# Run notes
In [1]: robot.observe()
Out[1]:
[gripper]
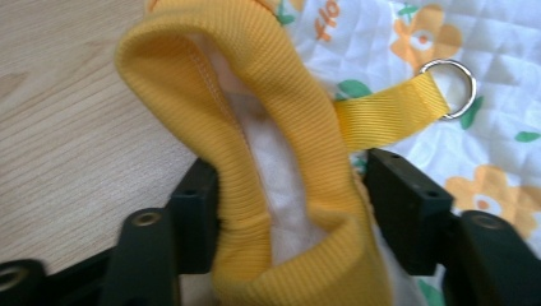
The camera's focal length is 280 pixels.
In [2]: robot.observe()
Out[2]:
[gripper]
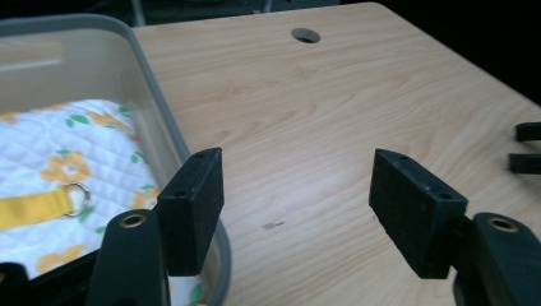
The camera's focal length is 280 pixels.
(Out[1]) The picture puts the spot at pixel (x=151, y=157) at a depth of 0.111 m.
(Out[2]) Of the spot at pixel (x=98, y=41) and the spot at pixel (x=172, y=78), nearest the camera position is the spot at pixel (x=98, y=41).
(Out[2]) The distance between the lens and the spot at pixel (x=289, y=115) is 0.324 m.
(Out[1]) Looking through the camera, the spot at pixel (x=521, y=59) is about 0.105 m away.
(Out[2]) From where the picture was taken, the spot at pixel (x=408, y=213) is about 0.079 m away.
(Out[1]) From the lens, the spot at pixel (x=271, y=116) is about 0.086 m away.
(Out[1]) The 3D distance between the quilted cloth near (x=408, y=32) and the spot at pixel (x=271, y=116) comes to 0.077 m.
